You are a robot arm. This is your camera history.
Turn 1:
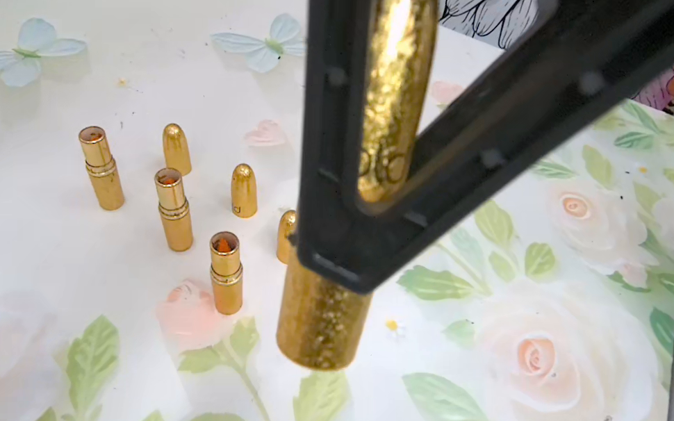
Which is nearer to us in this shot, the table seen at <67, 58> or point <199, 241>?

Point <199, 241>.

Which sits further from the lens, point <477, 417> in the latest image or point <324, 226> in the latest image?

Point <477, 417> in the latest image.

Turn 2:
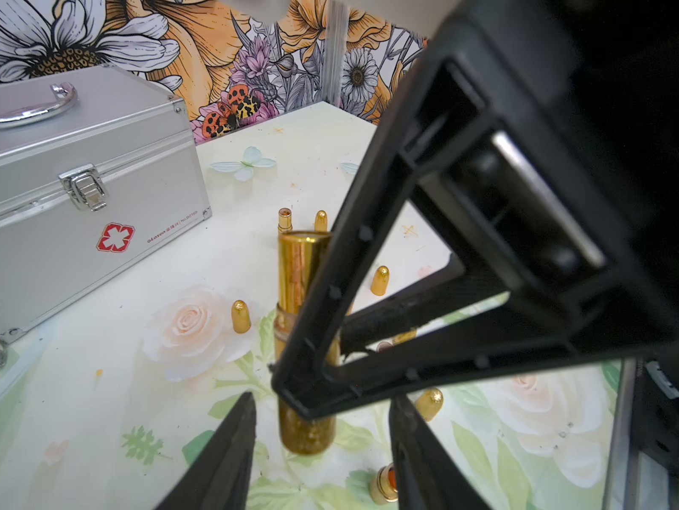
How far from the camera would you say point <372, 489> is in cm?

About 24.2 cm.

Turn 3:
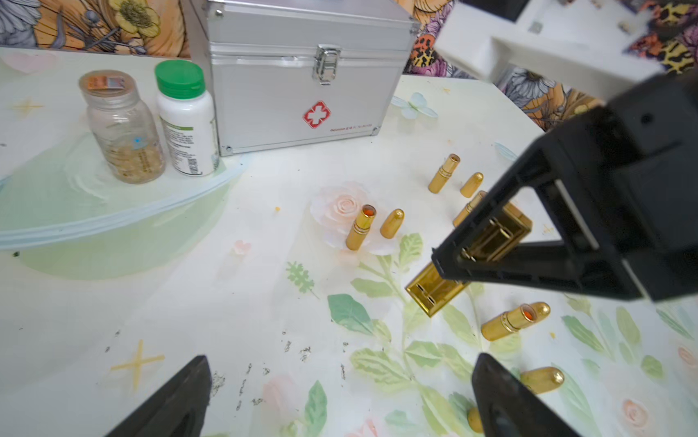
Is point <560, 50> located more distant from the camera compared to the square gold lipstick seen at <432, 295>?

No.

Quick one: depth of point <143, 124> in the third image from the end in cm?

About 41.2 cm.

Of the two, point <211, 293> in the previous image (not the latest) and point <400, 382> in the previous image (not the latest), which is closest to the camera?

Point <400, 382> in the previous image (not the latest).

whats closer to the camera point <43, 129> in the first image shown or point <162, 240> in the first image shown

Point <162, 240> in the first image shown.

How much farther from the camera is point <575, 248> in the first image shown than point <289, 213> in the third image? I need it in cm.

5.0 cm.

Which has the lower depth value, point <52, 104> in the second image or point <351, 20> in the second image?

Point <52, 104> in the second image.

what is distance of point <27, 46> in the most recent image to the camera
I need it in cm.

About 40.0 cm.

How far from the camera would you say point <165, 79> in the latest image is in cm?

About 24.2 cm.

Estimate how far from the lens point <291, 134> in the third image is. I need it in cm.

About 37.6 cm.

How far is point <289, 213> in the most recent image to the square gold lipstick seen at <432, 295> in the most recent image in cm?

About 20.8 cm.

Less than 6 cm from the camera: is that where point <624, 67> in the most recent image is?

No.

